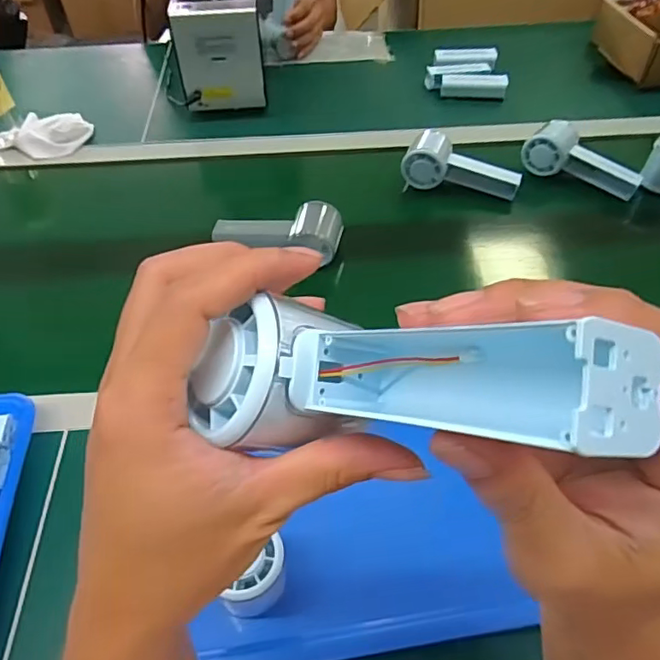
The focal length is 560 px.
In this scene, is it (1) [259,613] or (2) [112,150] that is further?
(2) [112,150]

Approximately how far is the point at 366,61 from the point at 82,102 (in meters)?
0.59

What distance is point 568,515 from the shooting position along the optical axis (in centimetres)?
15.3

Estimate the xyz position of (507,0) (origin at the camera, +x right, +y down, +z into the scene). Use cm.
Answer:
(33.3, -61.9, 105.9)

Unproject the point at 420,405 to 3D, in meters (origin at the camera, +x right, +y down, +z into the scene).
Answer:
(0.030, 0.025, 0.186)

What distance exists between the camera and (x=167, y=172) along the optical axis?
930 millimetres

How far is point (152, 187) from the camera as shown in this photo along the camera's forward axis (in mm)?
948

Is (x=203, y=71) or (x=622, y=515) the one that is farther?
(x=203, y=71)

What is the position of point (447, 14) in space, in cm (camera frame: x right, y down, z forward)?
(22.7, -60.9, 108.9)

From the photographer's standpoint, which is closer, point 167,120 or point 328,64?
point 167,120

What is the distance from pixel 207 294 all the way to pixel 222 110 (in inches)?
31.67

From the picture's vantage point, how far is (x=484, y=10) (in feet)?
3.53

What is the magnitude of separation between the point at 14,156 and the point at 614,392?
953 millimetres

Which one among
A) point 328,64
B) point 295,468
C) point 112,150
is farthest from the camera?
point 328,64

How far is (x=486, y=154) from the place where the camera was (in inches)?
30.84

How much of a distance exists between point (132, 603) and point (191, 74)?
0.81 m

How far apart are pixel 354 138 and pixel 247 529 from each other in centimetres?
72.8

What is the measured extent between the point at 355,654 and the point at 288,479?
0.29 meters

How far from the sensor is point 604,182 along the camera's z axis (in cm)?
74.9

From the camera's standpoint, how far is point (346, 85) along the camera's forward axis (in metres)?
0.96

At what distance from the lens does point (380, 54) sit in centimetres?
102.3

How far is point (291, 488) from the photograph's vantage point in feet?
0.60

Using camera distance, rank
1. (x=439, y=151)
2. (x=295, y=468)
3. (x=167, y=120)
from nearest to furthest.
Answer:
(x=295, y=468)
(x=439, y=151)
(x=167, y=120)
